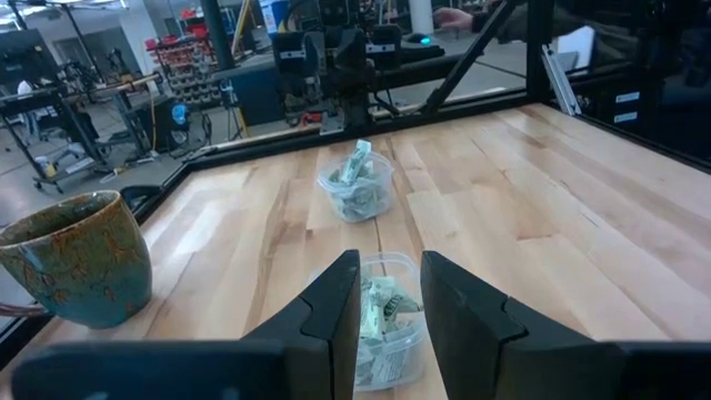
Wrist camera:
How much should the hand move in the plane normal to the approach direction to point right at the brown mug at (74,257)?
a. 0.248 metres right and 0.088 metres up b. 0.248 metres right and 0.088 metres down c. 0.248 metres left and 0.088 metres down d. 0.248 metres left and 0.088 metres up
c
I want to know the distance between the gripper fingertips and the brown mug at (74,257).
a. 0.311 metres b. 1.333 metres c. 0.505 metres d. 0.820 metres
a
